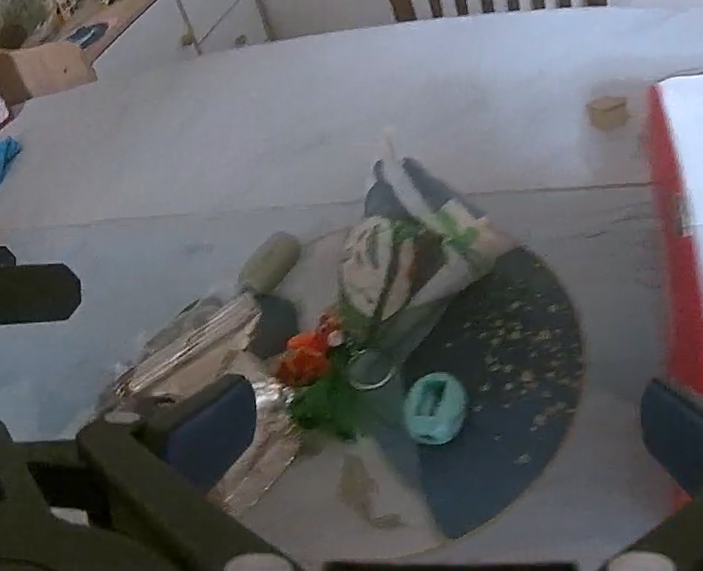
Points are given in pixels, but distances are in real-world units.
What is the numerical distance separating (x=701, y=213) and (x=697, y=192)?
1.7 centimetres

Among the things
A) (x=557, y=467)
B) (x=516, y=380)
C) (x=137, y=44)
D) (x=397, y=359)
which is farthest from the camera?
(x=137, y=44)

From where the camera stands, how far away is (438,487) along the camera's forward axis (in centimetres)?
30.5

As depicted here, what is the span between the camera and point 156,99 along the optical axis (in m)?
0.73

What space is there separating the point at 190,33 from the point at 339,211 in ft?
2.69

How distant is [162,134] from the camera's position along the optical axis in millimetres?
659

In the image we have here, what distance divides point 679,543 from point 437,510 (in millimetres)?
252

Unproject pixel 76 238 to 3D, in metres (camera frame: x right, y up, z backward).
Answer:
(-0.261, 0.040, -0.572)

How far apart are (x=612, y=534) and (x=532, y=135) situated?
1.025 feet

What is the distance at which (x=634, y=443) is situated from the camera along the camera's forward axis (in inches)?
11.23

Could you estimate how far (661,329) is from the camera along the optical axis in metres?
0.32

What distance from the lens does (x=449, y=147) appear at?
0.49 metres

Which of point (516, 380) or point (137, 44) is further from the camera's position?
point (137, 44)

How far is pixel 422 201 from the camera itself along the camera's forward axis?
37.2 cm

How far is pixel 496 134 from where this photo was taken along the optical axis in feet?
1.59

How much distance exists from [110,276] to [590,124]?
0.40 meters

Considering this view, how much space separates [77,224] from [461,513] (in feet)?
1.52

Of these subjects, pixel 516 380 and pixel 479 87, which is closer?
pixel 516 380

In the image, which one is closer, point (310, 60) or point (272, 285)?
point (272, 285)

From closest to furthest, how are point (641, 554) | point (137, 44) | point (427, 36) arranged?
point (641, 554) < point (427, 36) < point (137, 44)

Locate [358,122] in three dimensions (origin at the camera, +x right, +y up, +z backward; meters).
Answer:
(0.004, 0.142, -0.554)

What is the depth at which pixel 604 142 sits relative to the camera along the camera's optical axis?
1.446ft

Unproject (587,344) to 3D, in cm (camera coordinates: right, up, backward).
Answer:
(12.6, -3.3, -33.3)
